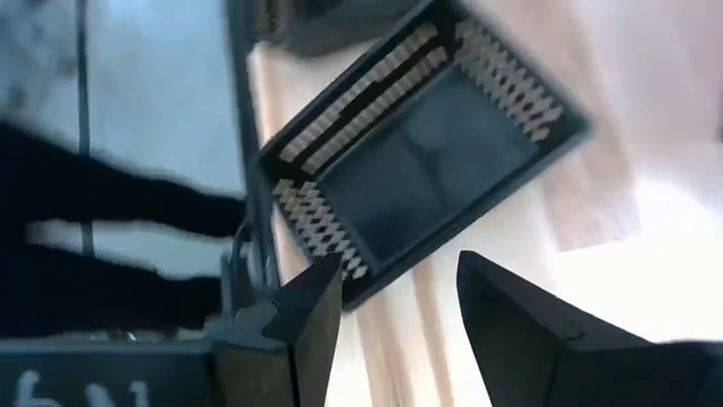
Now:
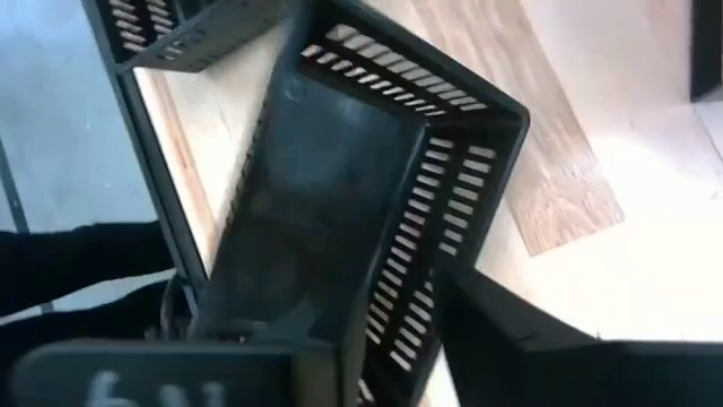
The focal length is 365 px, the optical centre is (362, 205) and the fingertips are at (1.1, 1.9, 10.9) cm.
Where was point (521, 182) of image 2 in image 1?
[562, 186]
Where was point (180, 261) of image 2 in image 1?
[253, 216]
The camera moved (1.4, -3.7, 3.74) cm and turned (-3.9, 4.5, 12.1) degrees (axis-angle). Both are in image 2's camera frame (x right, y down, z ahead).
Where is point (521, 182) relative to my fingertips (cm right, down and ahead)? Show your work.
In image 1: (562, 186)
Lens distortion: small
With the camera's turn undone = (562, 186) rotated by (3.9, -4.5, -12.1) degrees = (517, 125)
Disparity in y = 125 - 182 = -57 px
Pixels from centre = 125 - 205 = -80 px
Depth = (focal length * move down - pixels from centre * move ahead) / disparity = (365 * (-3.7) - (-80) * 3.74) / (-57) = (-1350.5 - (-299.2)) / (-57) = -1051.3 / (-57) = 18.4 cm
Right of the camera = (x - centre x) * depth / focal length = (521 - 362) * 18.4 / 365 = 8.0 cm
Down from the camera = (y - centre y) * depth / focal length = (182 - 205) * 18.4 / 365 = -1.2 cm
From the fingertips = (right, down, depth) - fingertips = (8.0, -1.2, 18.4) - (1.1, 1.9, 10.9) = (6.9, -3.1, 7.5) cm
Would closing now pinch that exact spot? no
